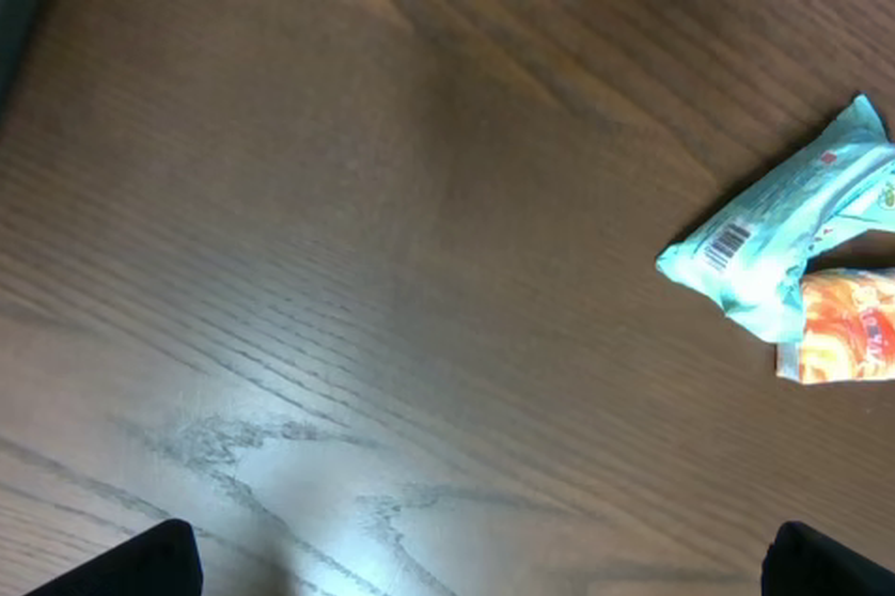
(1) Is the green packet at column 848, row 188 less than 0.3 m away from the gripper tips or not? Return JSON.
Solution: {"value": true}
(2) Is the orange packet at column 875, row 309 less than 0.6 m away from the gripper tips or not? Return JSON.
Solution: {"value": true}
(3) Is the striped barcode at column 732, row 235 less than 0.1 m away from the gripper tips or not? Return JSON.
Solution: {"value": false}
